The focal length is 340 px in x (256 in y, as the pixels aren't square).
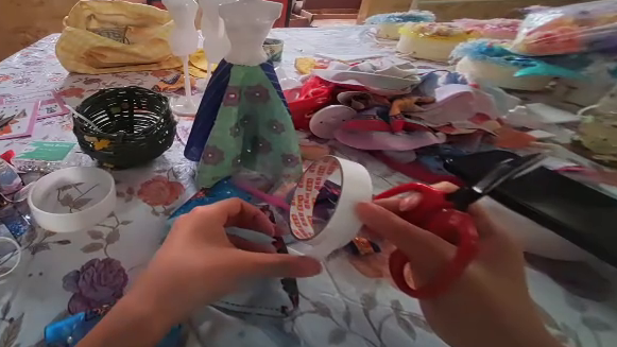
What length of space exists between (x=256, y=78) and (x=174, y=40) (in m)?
0.191

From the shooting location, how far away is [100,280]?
262 millimetres

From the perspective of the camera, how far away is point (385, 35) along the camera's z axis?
3.444 feet

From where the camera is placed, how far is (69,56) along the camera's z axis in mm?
551

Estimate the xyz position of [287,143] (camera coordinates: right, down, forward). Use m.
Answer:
(-0.019, -0.037, 0.356)

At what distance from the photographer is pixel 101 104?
364 mm

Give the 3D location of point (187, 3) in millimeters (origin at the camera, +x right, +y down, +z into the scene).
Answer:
(-134, -276, 359)

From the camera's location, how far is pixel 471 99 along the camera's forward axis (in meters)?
0.533

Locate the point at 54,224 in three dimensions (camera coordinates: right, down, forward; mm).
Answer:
(-226, 73, 285)

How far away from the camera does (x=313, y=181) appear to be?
31.7 cm

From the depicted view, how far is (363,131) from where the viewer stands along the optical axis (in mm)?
458

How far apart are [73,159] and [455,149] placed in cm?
45.4

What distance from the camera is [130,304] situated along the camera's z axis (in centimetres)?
18.9

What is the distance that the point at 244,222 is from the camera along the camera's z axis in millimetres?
290
